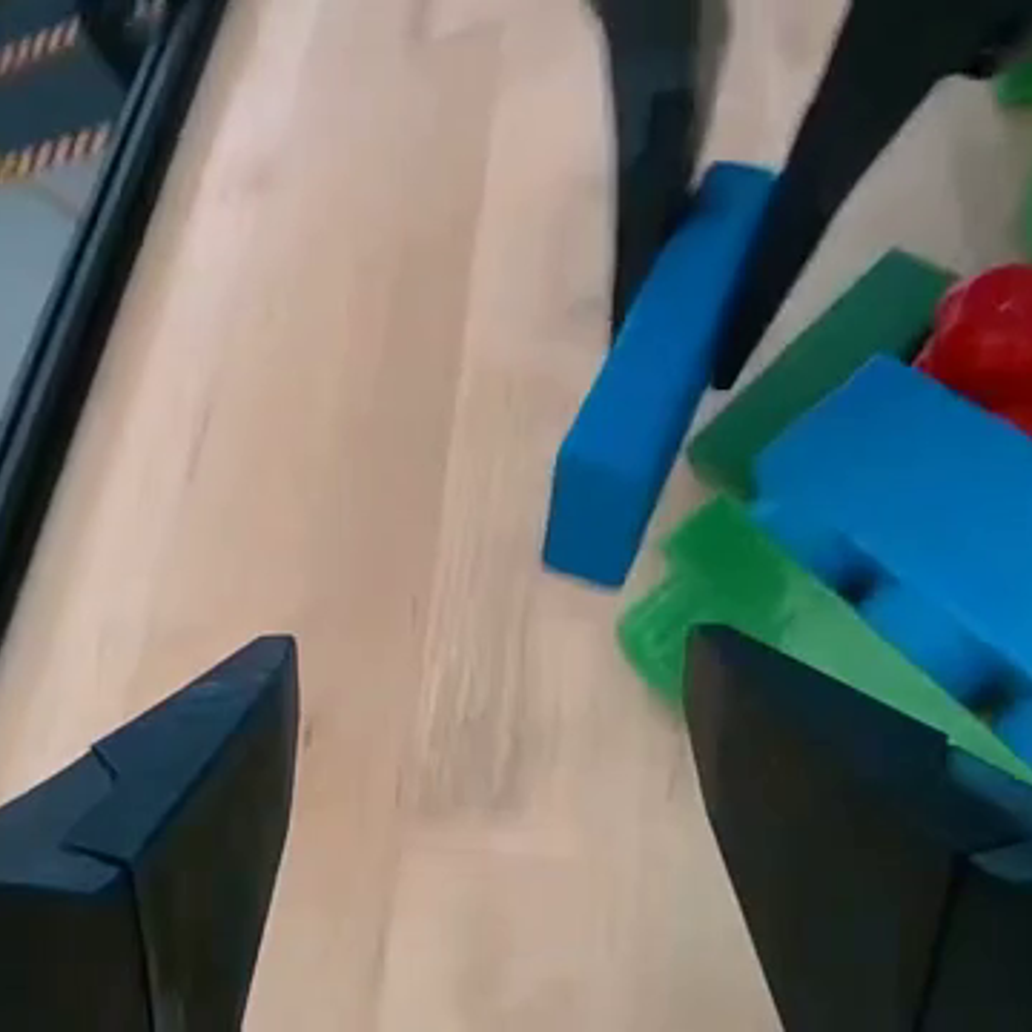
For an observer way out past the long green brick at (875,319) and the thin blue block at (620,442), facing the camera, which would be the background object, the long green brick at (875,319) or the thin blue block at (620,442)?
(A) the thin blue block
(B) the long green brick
(A)
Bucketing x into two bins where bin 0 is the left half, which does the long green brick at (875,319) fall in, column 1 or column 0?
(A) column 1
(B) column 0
(A)
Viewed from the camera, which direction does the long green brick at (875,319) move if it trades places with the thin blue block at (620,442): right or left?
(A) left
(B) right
(A)
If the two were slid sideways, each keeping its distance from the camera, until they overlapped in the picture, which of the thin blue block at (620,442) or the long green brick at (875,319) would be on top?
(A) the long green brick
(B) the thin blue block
(B)
